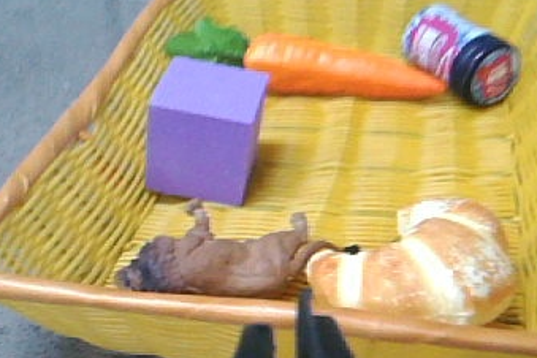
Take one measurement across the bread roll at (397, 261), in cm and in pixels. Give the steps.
Real size ≈ 9.0 cm
Edge pixels: (309, 261), (510, 261)
Apparent size = 510 − 309 = 201 px
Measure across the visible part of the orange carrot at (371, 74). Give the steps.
Real size ≈ 14.1 cm
Edge pixels: (244, 59), (444, 84)
Apparent size = √((444 − 244)² + (84 − 59)²) = 202 px
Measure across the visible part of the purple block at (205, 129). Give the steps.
Real size ≈ 6.1 cm
Edge pixels: (149, 120), (257, 138)
Apparent size = √((257 − 149)² + (138 − 120)²) = 109 px
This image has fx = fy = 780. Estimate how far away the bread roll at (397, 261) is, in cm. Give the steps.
Depth = focal length × real size / apparent size = 780 × 9.0 / 201 = 34.9 cm
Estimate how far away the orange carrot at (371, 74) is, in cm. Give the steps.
Depth = focal length × real size / apparent size = 780 × 14.1 / 202 = 54.4 cm
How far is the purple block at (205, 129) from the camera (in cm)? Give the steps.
Depth = focal length × real size / apparent size = 780 × 6.1 / 109 = 43.7 cm
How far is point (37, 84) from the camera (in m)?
0.622
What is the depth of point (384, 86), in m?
0.551
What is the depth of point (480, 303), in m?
0.334
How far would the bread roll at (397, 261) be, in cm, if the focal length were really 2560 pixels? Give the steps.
Depth = focal length × real size / apparent size = 2560 × 9.0 / 201 = 114.6 cm
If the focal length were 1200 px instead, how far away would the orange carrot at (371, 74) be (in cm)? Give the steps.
Depth = focal length × real size / apparent size = 1200 × 14.1 / 202 = 83.8 cm
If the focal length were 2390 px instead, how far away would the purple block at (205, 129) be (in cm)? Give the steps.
Depth = focal length × real size / apparent size = 2390 × 6.1 / 109 = 133.8 cm
